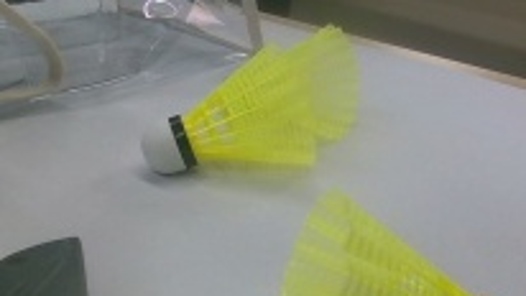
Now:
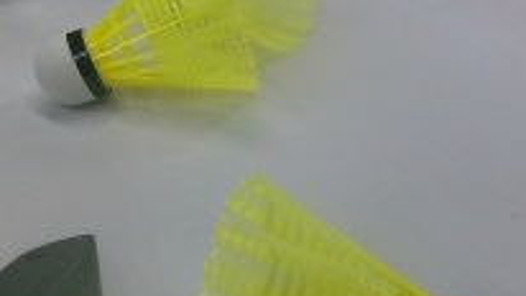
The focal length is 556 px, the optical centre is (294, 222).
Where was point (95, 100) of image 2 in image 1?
[186, 170]
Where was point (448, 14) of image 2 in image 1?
[468, 112]
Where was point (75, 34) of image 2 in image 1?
[175, 118]
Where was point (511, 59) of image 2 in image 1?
[524, 146]
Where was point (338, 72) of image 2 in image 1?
[378, 153]
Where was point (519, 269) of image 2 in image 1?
out of view
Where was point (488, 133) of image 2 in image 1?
[506, 199]
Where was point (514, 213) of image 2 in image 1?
out of view
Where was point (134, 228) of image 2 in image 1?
[221, 258]
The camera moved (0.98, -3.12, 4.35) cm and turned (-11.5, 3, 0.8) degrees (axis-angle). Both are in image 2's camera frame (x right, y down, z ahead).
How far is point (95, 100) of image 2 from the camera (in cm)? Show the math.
Match in image 1: (186, 170)
Lens distortion: small
Corrected for the turn = (186, 170) rotated by (11.5, -3, -0.8) degrees = (149, 54)
Parallax in x = 149 − 95 = 54 px
Pixels from centre = 149 − 294 = -145 px
Depth = (focal length × move right − pixels from centre × move ahead) / parallax = (556 × 0.98 − (-145) × 4.35) / 54 = (544.88 − (-630.75)) / 54 = 1175.63 / 54 = 21.8 cm
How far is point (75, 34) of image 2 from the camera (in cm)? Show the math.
Match in image 1: (175, 118)
Lens distortion: small
Corrected for the turn = (175, 118) rotated by (11.5, -3, -0.8) degrees = (133, -4)
Parallax in x = 133 − 75 = 58 px
Pixels from centre = 133 − 294 = -161 px
Depth = (focal length × move right − pixels from centre × move ahead) / parallax = (556 × 0.98 − (-161) × 4.35) / 58 = (544.88 − (-700.35)) / 58 = 1245.23 / 58 = 21.5 cm
